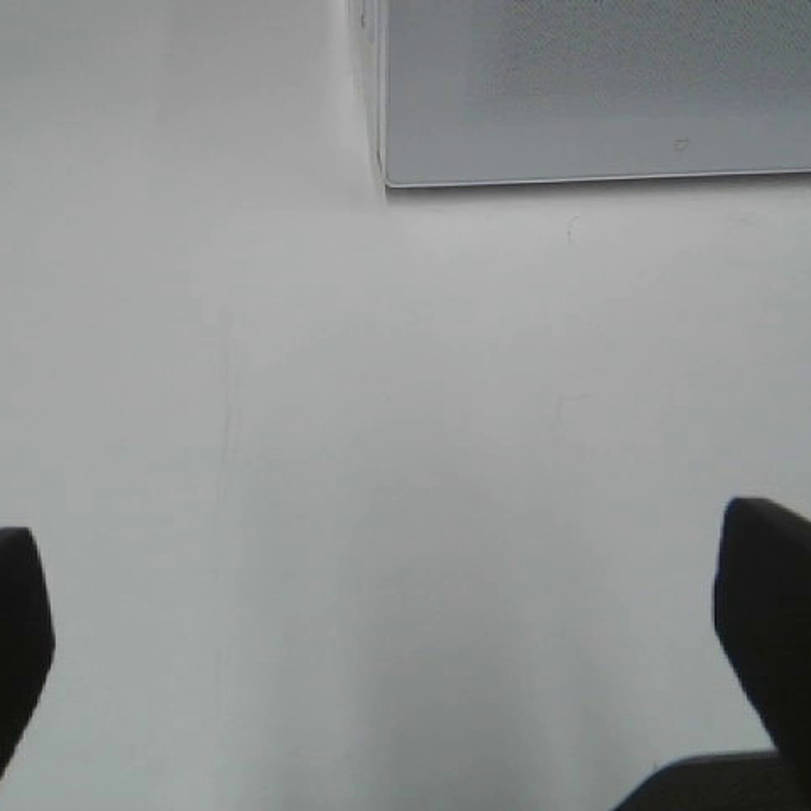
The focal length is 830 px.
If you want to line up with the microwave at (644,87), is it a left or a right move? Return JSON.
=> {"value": "right"}
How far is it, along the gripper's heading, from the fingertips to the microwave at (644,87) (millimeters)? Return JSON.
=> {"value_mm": 376}
